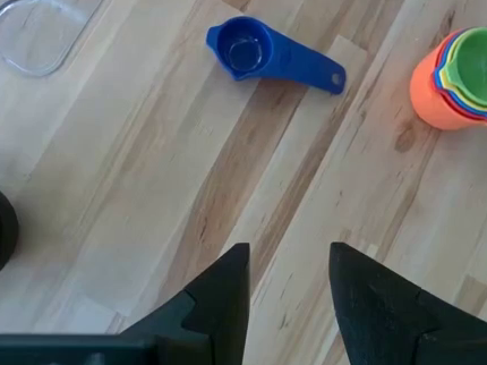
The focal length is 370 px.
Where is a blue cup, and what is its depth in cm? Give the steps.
Location: (256, 52)
Edge pixels: (208, 43), (335, 61)
Apparent size = √((335 - 208)² + (61 - 43)²) = 128 px
Real size ≈ 11.9 cm
Distance from the camera = focal length × real size / apparent size = 370 × 11.9 / 128 = 34.4 cm
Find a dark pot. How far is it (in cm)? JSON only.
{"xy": [7, 223], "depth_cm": 27.3}
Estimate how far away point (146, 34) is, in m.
0.338
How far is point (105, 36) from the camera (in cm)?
33.3
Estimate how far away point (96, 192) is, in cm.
32.4
